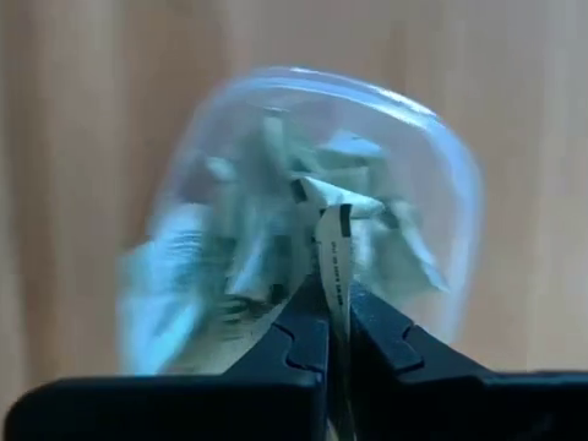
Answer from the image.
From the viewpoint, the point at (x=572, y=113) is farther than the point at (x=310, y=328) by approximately 0.096 m.
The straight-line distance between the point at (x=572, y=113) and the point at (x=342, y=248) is 0.145 m.
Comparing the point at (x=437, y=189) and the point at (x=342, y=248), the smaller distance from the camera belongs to the point at (x=342, y=248).
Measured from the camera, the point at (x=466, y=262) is 0.174 m away.
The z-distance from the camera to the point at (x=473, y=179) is 0.170 m.
